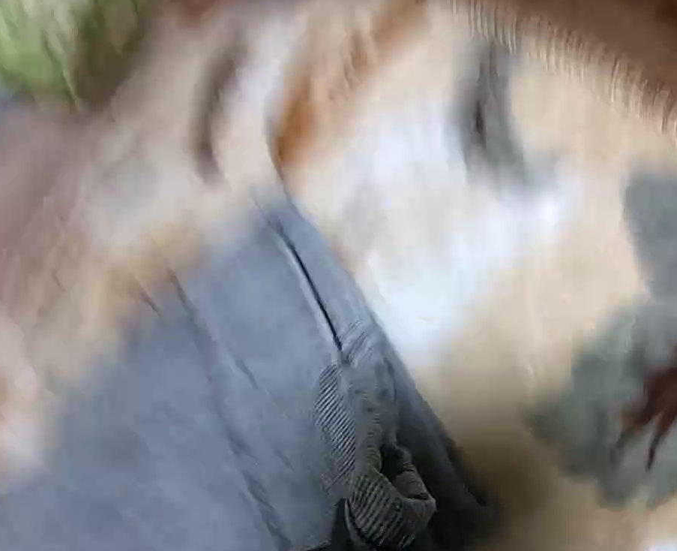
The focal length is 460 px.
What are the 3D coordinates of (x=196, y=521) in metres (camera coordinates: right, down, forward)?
(-0.058, 0.092, 0.155)

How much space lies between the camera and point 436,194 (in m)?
0.178

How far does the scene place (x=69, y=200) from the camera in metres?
0.559

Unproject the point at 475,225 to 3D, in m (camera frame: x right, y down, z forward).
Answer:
(0.048, -0.019, 0.160)

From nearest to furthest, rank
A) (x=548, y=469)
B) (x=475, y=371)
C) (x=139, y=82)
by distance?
(x=548, y=469)
(x=475, y=371)
(x=139, y=82)

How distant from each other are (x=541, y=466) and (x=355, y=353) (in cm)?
7.0

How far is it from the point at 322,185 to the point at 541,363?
13.3 centimetres

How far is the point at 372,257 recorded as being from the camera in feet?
0.589

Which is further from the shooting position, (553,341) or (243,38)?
(243,38)

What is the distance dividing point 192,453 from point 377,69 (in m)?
0.218

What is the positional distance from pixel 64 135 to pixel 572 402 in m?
0.636

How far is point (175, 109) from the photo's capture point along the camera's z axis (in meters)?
0.406

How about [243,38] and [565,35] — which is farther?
[243,38]

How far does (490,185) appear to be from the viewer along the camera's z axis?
0.541 feet

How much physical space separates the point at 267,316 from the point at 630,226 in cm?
13.7

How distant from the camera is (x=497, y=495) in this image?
113mm

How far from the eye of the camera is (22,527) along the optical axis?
0.746 feet

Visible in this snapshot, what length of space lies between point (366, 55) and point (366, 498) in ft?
0.813

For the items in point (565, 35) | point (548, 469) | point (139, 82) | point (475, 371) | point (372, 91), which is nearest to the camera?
point (548, 469)

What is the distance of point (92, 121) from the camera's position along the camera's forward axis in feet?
1.716

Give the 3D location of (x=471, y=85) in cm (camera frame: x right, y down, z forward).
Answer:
(5.9, -9.2, 19.7)

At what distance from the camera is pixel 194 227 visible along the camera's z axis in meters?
0.244

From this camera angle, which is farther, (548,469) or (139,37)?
(139,37)
